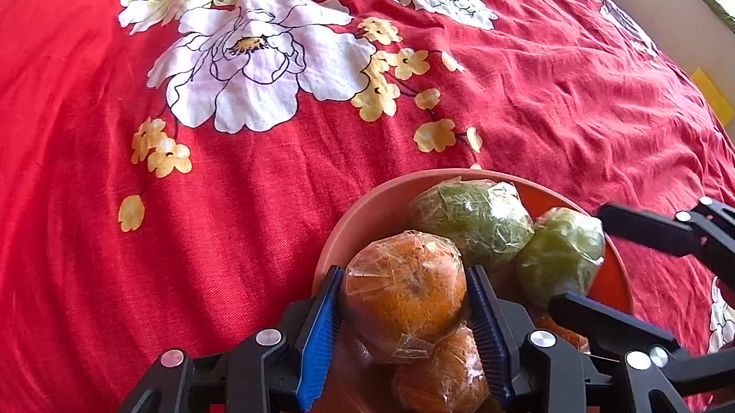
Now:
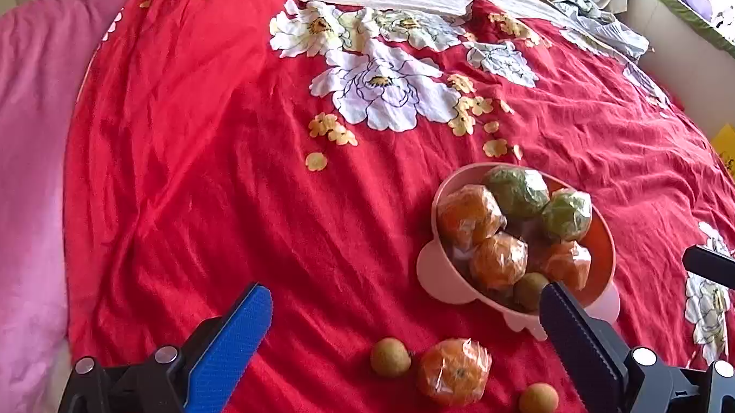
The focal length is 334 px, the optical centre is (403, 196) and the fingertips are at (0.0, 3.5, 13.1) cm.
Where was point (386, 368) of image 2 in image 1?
out of view
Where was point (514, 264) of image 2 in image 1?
[472, 391]
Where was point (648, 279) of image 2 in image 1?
[670, 324]
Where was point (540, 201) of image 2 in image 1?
[517, 243]
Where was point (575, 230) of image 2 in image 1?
[580, 292]
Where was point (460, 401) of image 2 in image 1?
out of view
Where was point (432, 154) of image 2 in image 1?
[321, 164]
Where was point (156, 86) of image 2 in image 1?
out of view
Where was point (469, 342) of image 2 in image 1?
out of view
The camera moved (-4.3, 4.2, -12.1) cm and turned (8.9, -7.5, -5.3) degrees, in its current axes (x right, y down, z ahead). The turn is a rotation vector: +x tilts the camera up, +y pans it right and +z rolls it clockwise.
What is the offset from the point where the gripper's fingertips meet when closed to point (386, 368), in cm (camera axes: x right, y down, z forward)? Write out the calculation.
Match in image 1: out of view, so can't triangulate
Depth ≈ 16.8 cm
Right of the camera ≈ -0.9 cm
Down from the camera ≈ 9.6 cm
From the fingertips = (right, down, depth) - fingertips = (-0.9, 9.6, 16.8) - (0.0, 3.5, 13.1) = (-0.9, 6.1, 3.7) cm
Between the fingers? no
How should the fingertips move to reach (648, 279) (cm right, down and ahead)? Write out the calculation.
Match in image 1: (670, 324)
Lens distortion: too large to triangulate
Depth ≈ 23.0 cm
Right of the camera ≈ 21.7 cm
Down from the camera ≈ 7.4 cm
From the fingertips = (right, down, depth) - fingertips = (21.7, 7.4, 23.0) - (0.0, 3.5, 13.1) = (21.7, 3.9, 9.9) cm
Between the fingers? no
